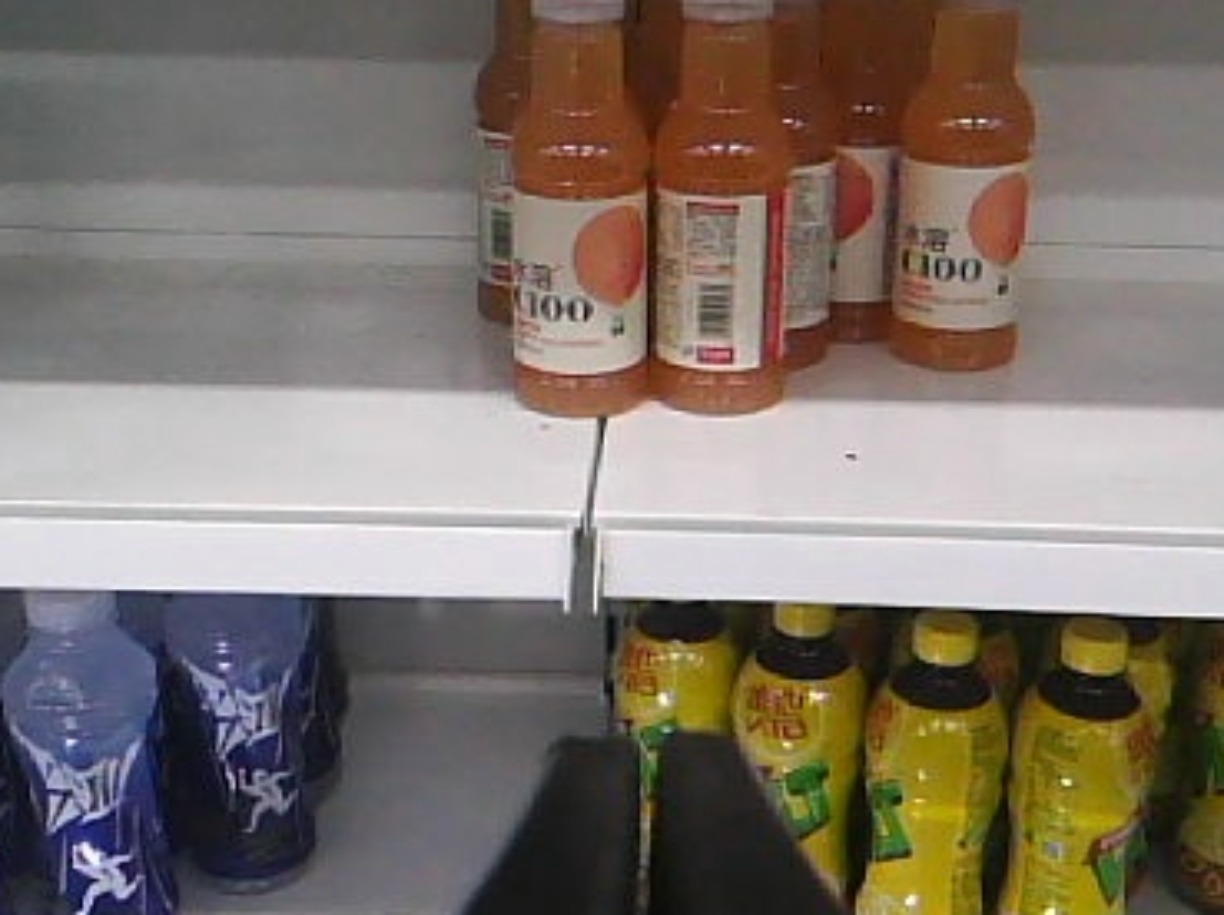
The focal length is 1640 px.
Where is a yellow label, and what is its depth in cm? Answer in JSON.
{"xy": [933, 764], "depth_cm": 77.0}
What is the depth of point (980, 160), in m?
0.775
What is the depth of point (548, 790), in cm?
10.4
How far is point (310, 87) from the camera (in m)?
0.939
